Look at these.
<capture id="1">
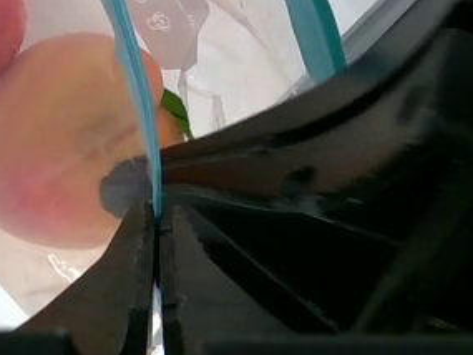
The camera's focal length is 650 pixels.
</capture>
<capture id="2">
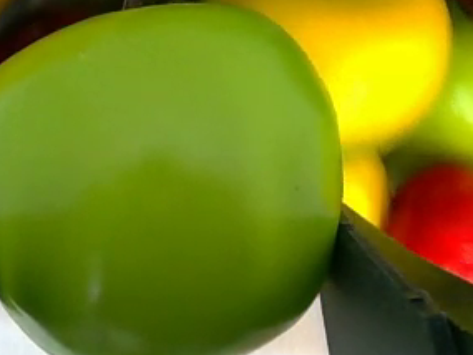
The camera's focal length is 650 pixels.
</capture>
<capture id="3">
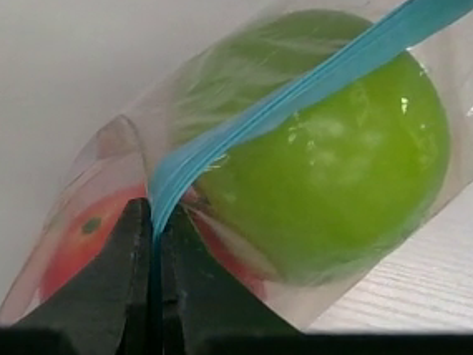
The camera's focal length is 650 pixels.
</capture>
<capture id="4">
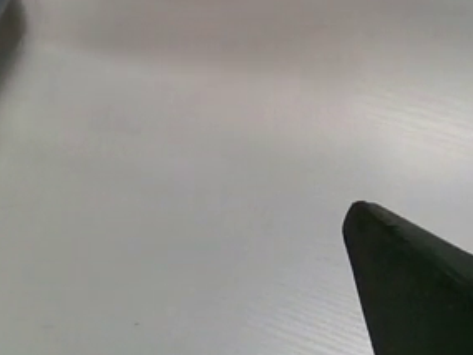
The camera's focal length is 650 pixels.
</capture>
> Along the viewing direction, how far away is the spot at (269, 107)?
40.0 centimeters, roughly.
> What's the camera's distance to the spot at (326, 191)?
38.2 centimeters.
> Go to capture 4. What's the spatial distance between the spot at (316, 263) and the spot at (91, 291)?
Roughly 12.7 centimeters in a straight line.
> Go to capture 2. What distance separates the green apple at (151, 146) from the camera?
Its depth is about 10.5 centimeters.
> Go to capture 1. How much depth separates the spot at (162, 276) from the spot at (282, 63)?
Around 27.0 centimeters, I think.
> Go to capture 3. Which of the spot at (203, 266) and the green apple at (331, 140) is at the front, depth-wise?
The spot at (203, 266) is closer to the camera.
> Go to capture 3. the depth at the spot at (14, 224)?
The camera is 31.8 centimeters from the spot at (14, 224).
